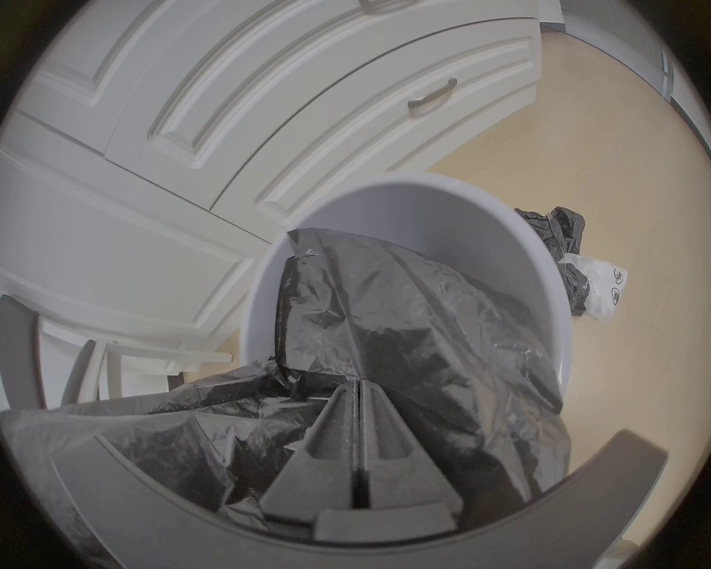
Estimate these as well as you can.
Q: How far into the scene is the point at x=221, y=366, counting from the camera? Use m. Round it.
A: Its depth is about 0.57 m.
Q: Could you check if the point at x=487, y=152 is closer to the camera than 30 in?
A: yes
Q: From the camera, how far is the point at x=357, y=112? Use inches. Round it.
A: Estimated at 9 in.
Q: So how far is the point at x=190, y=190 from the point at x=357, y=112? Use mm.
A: Approximately 263 mm.
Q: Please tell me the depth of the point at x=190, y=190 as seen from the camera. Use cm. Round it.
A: 20 cm from the camera.
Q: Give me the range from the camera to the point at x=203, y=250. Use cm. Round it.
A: Somewhere near 29 cm.
